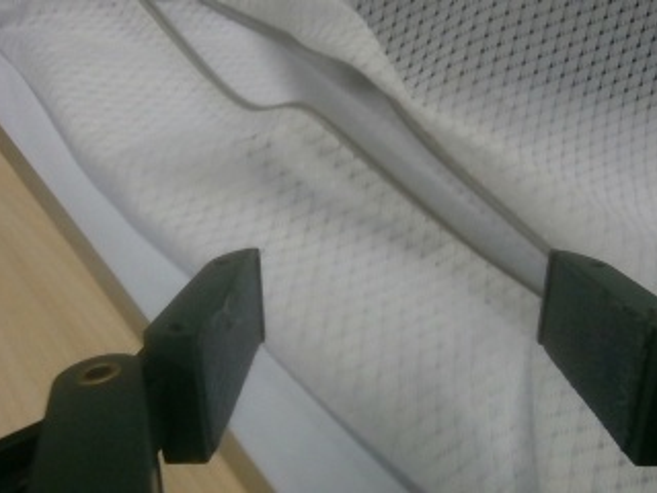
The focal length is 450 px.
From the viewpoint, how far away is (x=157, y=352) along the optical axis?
0.225ft

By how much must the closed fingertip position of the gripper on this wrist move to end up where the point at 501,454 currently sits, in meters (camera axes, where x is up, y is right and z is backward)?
(-0.055, 0.034, -0.016)

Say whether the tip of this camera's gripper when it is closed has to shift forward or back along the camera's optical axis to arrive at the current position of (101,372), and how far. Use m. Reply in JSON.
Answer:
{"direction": "back", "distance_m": 0.043}

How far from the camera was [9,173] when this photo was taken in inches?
8.57

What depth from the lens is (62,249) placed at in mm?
196

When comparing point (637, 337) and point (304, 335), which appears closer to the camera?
point (637, 337)

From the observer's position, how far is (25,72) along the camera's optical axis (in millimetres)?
231

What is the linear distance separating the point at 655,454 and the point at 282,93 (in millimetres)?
204

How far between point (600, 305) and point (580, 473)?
0.082 m

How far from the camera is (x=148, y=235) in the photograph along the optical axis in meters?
0.177

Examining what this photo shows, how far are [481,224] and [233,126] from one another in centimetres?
11.5

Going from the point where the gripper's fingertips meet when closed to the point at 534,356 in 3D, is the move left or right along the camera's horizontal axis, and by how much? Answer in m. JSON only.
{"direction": "right", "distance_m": 0.054}

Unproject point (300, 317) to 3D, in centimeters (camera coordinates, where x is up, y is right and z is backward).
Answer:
(-2.4, -0.9, -15.3)

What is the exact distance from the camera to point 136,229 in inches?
7.15

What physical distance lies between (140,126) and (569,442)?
20.7 cm

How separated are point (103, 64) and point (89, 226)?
0.094 meters

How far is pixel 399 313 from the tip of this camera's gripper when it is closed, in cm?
4.7

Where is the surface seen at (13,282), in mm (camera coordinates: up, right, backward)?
(-15, -127, -189)

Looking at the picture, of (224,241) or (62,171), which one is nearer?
(224,241)

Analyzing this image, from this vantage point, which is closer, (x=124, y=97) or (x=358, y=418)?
(x=358, y=418)

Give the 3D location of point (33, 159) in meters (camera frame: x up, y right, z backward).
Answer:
(0.039, -0.129, -0.206)

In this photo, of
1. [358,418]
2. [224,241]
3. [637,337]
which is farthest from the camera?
[224,241]

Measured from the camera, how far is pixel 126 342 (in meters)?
0.173

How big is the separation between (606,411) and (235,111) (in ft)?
0.610

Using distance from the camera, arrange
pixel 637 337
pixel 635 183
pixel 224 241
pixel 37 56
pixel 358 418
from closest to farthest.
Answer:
pixel 637 337 < pixel 358 418 < pixel 224 241 < pixel 635 183 < pixel 37 56

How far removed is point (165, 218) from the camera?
172 mm

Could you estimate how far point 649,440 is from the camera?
0.066 meters
